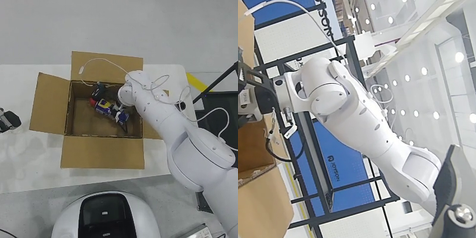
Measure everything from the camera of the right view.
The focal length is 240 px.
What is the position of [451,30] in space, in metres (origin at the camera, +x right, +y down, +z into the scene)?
(1.717, -1.609, 4.561)

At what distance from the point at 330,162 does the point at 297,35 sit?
1816 mm

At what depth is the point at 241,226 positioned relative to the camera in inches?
10.71

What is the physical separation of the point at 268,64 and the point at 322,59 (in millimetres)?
688

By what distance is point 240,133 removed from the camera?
0.524 metres

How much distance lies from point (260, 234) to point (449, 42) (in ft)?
16.572

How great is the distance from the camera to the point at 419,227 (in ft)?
14.312

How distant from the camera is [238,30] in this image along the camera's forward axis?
456 mm

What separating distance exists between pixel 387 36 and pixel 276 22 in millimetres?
3363

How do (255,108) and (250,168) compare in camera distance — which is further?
(250,168)

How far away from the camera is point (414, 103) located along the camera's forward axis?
632.5 centimetres

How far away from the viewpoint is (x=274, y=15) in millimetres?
3179

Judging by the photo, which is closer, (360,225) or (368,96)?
(368,96)

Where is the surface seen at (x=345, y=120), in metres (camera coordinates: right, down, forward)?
(-0.023, 0.004, 0.466)

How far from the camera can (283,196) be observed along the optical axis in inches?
19.17

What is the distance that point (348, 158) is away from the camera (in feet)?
11.184

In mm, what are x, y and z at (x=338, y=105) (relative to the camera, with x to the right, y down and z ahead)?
(-35, -26, 464)

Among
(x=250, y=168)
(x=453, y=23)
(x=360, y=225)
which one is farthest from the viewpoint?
(x=453, y=23)

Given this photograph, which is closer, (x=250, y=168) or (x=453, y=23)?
(x=250, y=168)

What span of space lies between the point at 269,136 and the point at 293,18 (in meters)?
3.084

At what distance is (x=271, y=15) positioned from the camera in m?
3.174

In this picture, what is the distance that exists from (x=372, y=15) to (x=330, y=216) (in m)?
6.126

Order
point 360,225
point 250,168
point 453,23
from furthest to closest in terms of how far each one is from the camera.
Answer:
point 453,23
point 360,225
point 250,168
